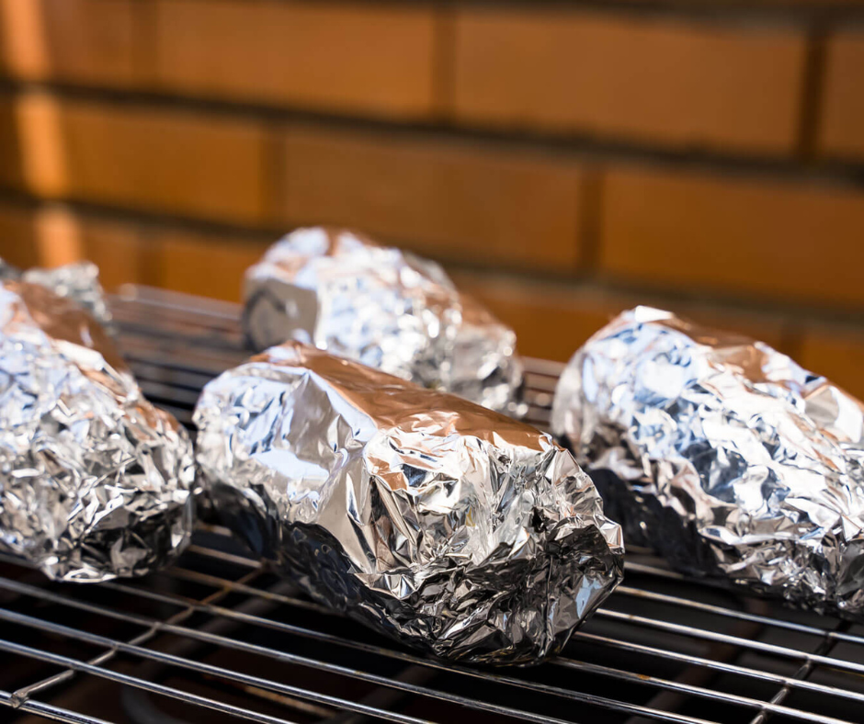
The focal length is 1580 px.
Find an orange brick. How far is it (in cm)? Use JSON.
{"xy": [631, 76], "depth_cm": 93.4}
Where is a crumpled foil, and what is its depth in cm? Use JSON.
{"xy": [408, 507], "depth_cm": 38.7}
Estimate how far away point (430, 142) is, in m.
1.036
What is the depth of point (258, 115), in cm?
111.5
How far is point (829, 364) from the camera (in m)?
0.912
